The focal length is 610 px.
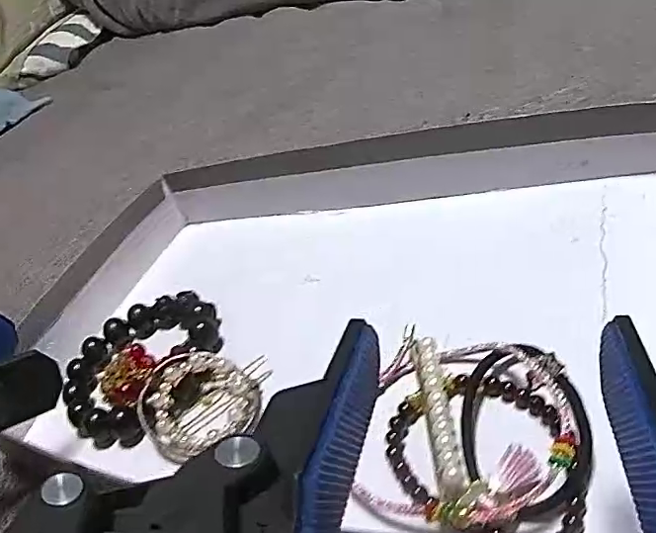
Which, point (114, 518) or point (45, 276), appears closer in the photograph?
point (114, 518)

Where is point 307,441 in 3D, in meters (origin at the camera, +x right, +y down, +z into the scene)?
(-0.004, 0.026, 0.088)

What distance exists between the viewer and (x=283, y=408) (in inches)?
3.80

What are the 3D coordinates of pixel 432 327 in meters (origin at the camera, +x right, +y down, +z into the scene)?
(0.038, 0.023, 0.225)

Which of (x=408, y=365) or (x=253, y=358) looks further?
(x=253, y=358)

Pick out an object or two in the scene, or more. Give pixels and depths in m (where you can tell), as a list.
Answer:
- pearl hair clip [443,429]: 0.175 m
- shallow white tray [451,231]: 0.266 m
- black bead bracelet [95,410]
- round gold hair comb [205,405]: 0.239 m

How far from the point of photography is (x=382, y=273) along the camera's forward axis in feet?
0.857

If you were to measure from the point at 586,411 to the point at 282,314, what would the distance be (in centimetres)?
14.1

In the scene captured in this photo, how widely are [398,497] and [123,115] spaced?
58.3 centimetres

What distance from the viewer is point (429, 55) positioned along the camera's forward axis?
1.526 ft

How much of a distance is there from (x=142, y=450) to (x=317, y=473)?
173mm

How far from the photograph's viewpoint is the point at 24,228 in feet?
1.599

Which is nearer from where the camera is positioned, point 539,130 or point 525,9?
point 539,130

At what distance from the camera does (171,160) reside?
0.478 m

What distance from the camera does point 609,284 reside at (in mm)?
203

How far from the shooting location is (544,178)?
26.0 cm

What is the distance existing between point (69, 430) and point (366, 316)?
0.149 m

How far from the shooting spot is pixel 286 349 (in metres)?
0.248
